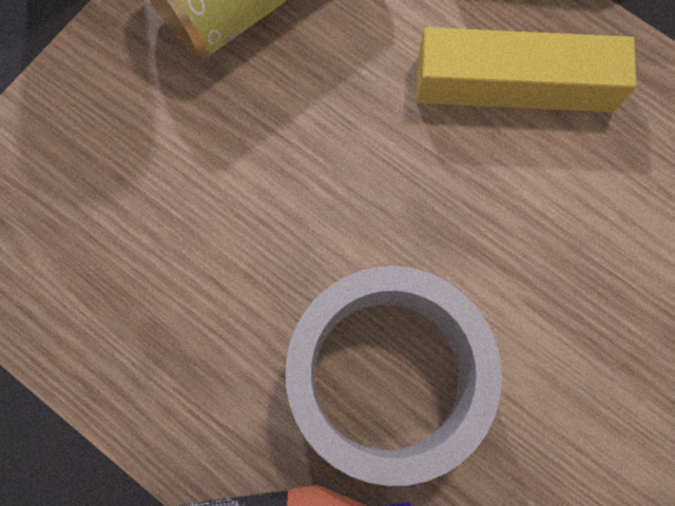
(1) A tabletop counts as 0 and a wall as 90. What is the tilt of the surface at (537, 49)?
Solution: about 0°
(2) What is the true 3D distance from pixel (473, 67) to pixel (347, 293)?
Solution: about 14.2 cm
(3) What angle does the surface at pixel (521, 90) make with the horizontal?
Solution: about 90°
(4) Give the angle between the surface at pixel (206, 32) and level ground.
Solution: about 74°
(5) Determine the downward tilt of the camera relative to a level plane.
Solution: about 78°
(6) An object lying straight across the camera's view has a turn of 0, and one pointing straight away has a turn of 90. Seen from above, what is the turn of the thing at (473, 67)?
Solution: about 3°
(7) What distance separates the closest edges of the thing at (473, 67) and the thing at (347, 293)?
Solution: about 10.7 cm
